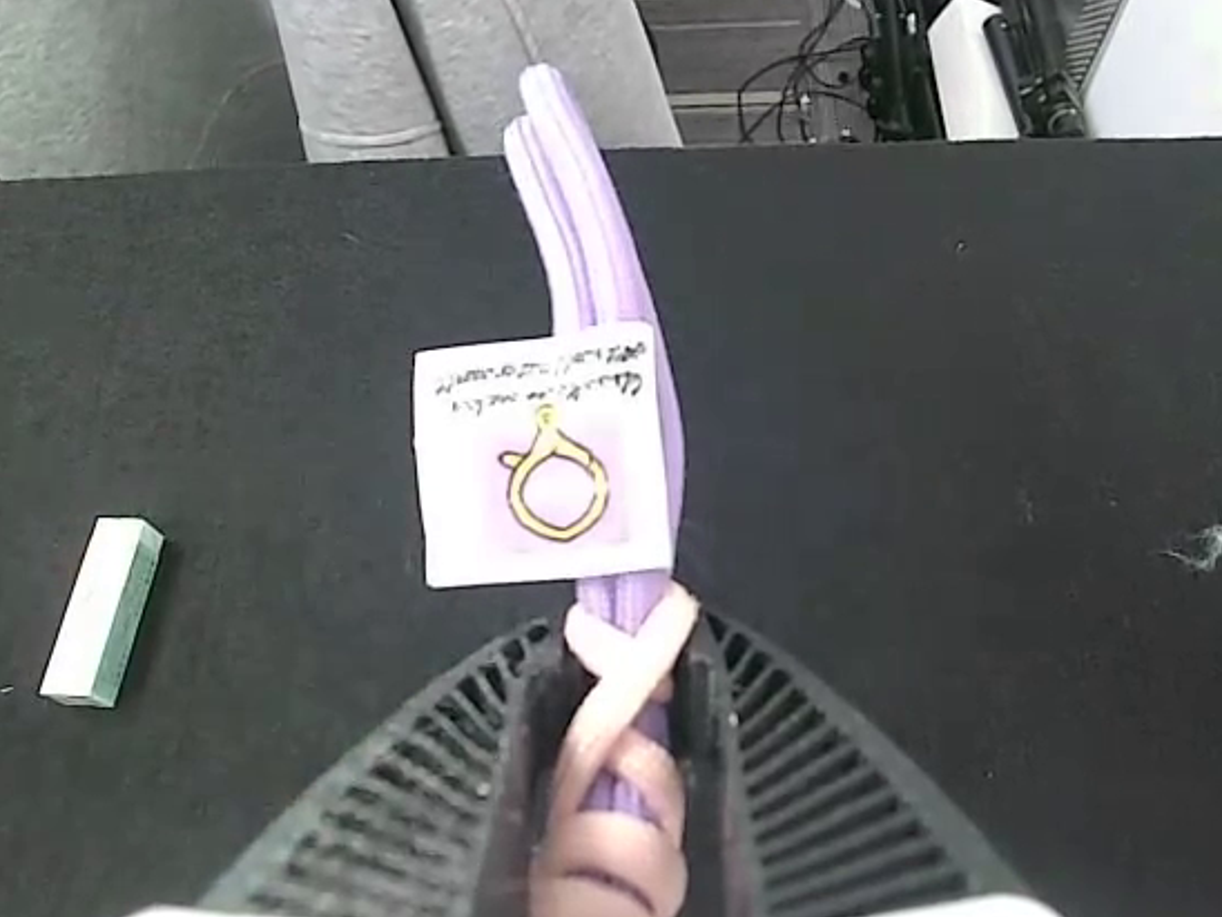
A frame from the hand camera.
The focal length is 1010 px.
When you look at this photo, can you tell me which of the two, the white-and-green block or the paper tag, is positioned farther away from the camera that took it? the white-and-green block
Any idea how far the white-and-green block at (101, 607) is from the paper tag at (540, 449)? approximately 270 mm
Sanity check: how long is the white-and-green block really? approximately 63 mm
